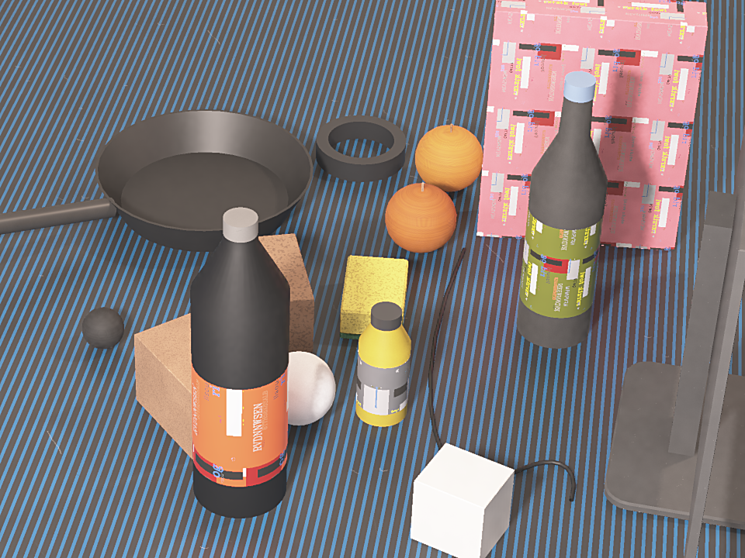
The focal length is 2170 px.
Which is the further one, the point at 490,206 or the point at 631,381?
the point at 490,206

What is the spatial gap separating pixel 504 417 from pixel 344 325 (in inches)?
7.83

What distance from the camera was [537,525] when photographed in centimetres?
202.2

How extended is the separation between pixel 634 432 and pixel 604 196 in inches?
9.27

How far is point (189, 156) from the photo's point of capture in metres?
2.485

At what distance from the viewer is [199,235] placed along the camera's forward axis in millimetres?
2310

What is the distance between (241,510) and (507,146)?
0.539 m

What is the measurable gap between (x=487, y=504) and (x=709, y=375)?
24.7cm

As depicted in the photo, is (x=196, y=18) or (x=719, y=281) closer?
(x=719, y=281)

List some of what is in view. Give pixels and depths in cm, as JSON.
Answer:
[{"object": "box", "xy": [462, 503], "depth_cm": 194.2}, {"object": "bottle", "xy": [383, 367], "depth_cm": 208.1}]

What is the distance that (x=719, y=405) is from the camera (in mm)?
1695

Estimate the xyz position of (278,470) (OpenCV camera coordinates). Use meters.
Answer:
(-0.086, 0.177, 2.005)

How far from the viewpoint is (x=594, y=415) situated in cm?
215.2

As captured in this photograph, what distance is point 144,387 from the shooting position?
2.115 meters

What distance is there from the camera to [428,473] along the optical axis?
1.965 m

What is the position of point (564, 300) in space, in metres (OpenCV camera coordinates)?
(0.194, 0.022, 2.197)

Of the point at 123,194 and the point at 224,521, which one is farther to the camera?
the point at 123,194

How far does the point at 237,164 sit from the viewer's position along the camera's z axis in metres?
2.475
